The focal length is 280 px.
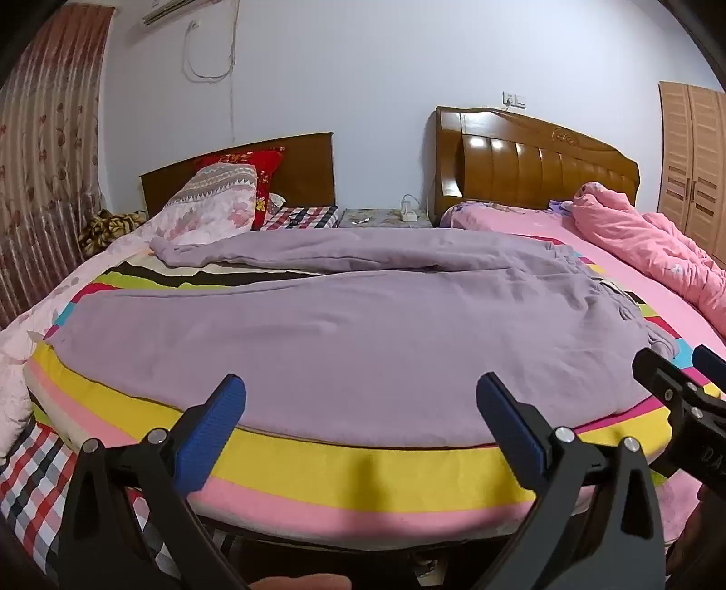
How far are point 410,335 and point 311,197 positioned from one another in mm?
1510

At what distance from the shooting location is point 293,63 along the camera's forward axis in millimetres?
1191

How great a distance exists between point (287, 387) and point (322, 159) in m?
1.552

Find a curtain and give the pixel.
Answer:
(46, 159)

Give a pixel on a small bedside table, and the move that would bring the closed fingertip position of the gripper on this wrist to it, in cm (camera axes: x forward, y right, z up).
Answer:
[386, 218], offset (133.5, 13.2, 47.2)

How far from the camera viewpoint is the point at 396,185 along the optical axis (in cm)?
157.2

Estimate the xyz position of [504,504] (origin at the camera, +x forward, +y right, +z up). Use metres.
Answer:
(0.118, 0.086, -0.124)

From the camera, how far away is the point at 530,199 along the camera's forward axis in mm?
1378

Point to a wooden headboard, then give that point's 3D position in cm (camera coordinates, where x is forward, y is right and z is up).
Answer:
[536,167], at (129.3, 103.4, 78.0)

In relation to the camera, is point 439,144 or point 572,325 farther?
point 439,144

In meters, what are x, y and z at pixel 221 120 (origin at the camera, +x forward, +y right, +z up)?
(1.353, -0.893, 1.135)

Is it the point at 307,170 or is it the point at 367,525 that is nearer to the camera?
the point at 367,525

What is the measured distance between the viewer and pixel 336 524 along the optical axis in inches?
4.69

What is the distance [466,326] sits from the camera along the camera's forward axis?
27.7cm

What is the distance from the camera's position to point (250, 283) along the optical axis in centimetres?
36.8

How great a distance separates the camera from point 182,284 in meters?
0.383

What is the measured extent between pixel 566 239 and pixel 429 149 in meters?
0.953

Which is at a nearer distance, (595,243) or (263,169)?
(595,243)

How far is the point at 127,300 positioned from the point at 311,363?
346 mm

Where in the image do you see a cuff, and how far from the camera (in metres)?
[172, 252], 0.500 metres

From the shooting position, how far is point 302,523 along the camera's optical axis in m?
0.119
